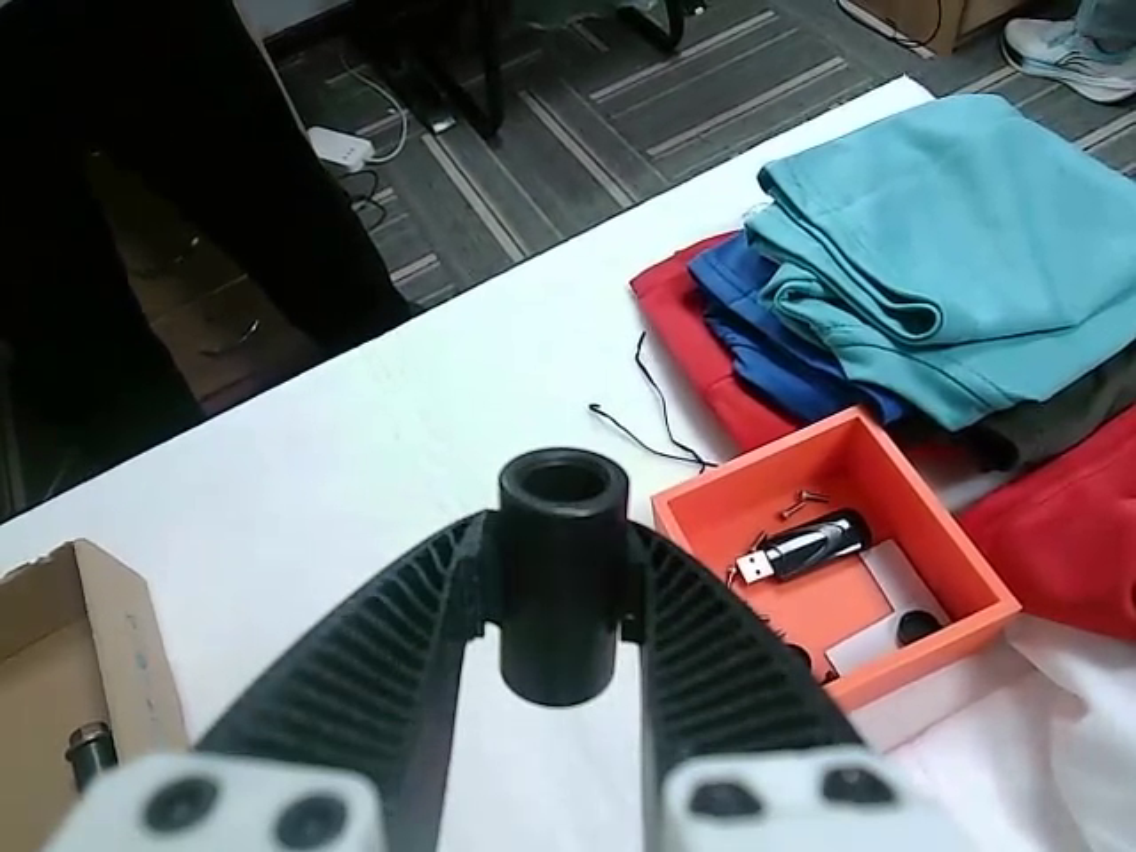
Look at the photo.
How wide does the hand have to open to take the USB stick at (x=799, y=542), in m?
0.018m.
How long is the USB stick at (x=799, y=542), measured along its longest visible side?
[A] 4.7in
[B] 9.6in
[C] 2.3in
[C] 2.3in
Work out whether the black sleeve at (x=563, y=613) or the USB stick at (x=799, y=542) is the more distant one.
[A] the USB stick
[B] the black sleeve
[A] the USB stick
